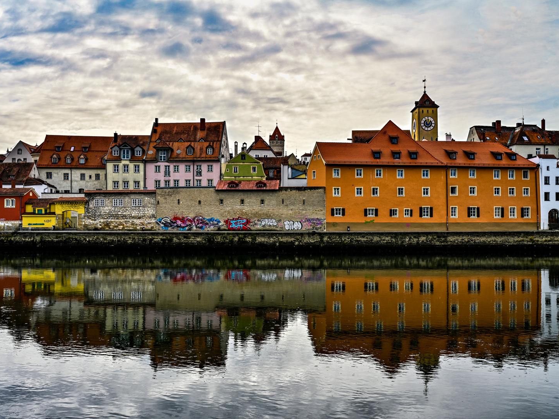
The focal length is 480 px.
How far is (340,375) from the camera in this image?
11.1 m

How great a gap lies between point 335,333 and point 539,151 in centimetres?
5701

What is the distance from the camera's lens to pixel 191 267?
31644 millimetres

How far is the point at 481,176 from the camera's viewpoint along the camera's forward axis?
45.9m

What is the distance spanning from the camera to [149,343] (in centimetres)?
1345

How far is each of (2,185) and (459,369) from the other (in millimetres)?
49373

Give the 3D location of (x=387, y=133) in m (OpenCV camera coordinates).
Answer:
(10.66, -7.56, 47.39)

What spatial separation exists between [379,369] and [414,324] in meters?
4.77

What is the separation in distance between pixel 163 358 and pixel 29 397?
10.4 feet

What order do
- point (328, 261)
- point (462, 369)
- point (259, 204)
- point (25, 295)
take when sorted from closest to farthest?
point (462, 369) < point (25, 295) < point (328, 261) < point (259, 204)

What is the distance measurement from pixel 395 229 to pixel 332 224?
5.91 meters

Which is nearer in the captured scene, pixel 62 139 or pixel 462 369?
pixel 462 369

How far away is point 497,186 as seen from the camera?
4606cm

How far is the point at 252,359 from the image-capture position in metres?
12.2

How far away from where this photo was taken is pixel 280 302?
19.6m

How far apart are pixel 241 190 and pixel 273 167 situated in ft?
55.5

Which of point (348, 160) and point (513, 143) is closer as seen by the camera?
point (348, 160)

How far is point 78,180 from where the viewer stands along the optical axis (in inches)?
2220

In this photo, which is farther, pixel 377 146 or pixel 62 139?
pixel 62 139

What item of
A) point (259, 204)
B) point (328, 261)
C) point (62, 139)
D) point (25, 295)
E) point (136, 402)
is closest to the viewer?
point (136, 402)

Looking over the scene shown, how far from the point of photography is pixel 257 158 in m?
70.5

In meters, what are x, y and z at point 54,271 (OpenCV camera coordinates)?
(-13.96, 3.84, 29.37)

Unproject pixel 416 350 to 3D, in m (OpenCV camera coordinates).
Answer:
(3.71, 3.81, 12.94)
